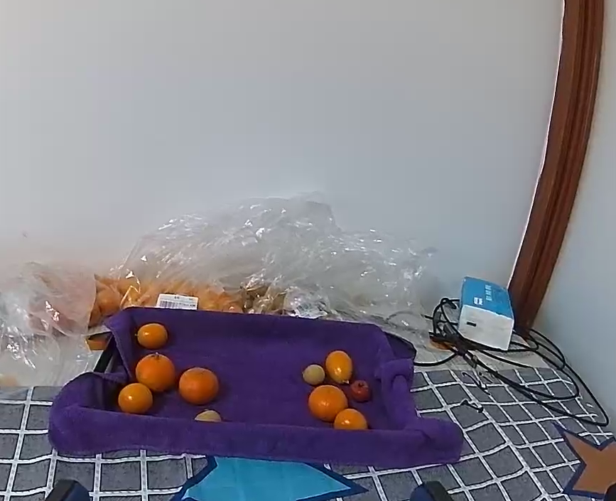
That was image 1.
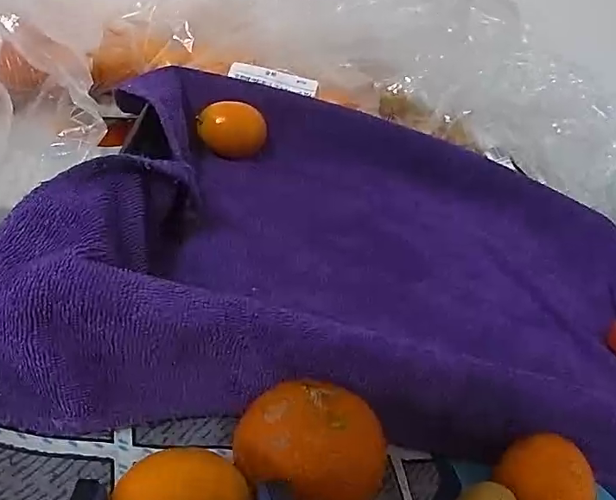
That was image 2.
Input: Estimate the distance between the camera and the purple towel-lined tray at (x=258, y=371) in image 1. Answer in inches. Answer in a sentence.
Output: The depth at the purple towel-lined tray at (x=258, y=371) in image 1 is 19.1 in.
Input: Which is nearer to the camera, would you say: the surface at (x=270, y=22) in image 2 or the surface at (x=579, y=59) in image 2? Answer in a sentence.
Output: When the surface at (x=270, y=22) in image 2 and the surface at (x=579, y=59) in image 2 are compared by distance to the camera, the closer is the surface at (x=270, y=22) in image 2.
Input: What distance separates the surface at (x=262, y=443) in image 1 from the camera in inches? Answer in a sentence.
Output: From where the picture was taken, the surface at (x=262, y=443) in image 1 is about 14.0 in away.
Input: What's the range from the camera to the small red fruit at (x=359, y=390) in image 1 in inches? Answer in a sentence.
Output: The small red fruit at (x=359, y=390) in image 1 is at a depth of 17.8 in.
